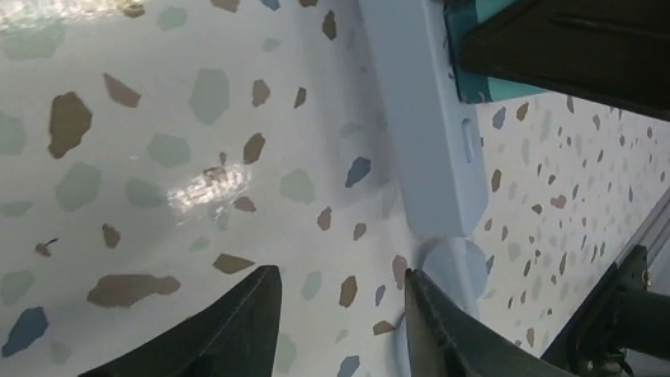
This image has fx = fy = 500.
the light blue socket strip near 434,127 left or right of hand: right
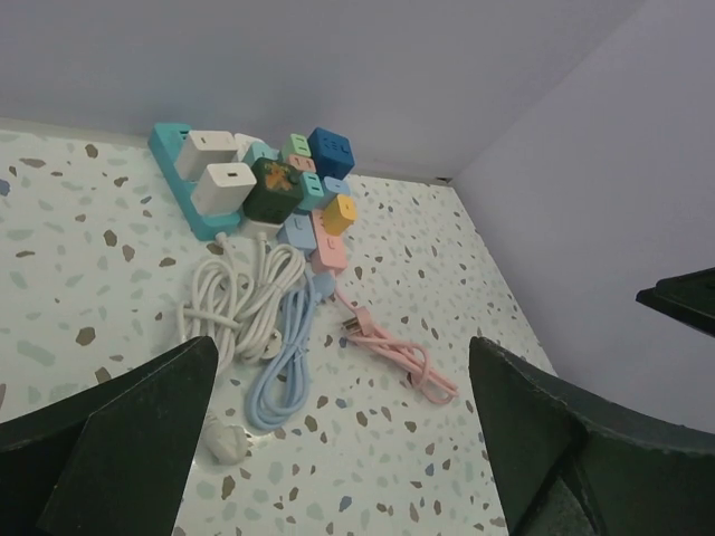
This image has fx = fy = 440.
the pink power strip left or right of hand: left
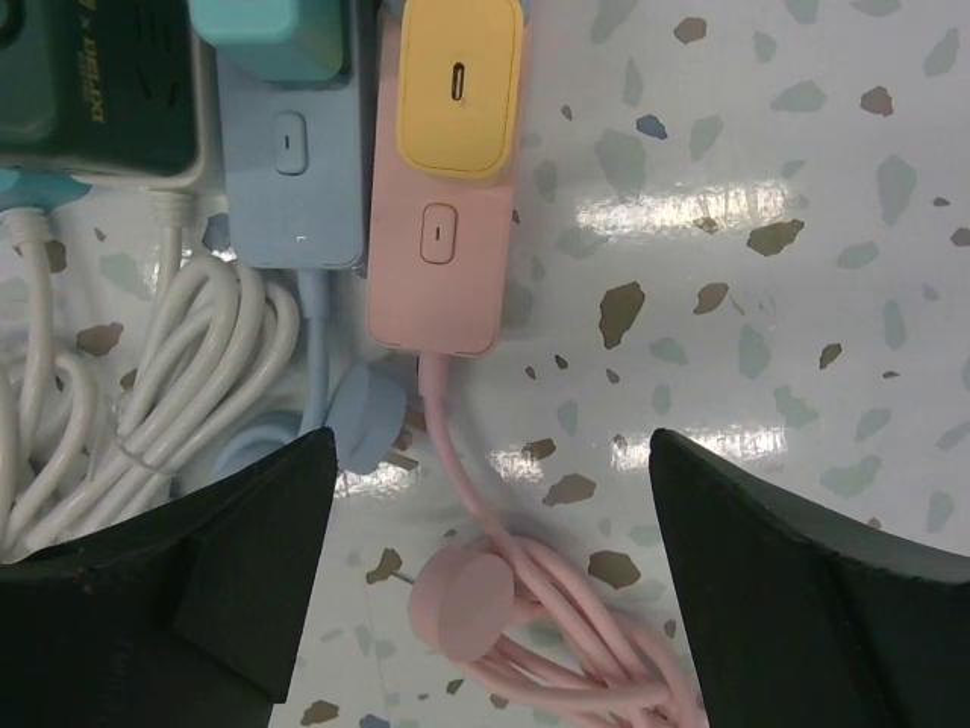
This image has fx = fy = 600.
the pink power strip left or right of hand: left
